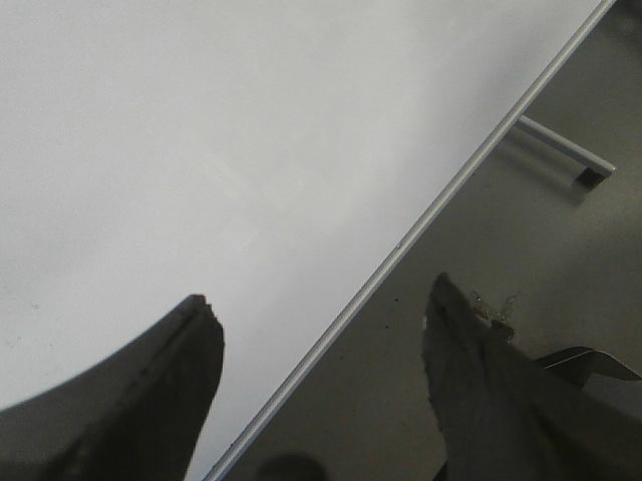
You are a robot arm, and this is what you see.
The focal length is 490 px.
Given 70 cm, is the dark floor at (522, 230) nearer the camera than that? no
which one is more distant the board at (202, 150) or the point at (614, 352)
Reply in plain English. The more distant is the point at (614, 352).
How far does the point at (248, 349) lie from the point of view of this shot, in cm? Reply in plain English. The depth is 42.0 cm.
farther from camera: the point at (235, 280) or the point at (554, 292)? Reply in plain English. The point at (554, 292), by depth.
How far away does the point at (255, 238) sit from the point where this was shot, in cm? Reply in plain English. I'd say 39.3 cm.
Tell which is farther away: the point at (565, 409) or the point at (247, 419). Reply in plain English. Looks like the point at (247, 419).
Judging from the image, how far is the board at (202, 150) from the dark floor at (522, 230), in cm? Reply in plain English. It comes to 102.6 cm.
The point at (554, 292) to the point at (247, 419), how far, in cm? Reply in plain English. approx 91.0 cm
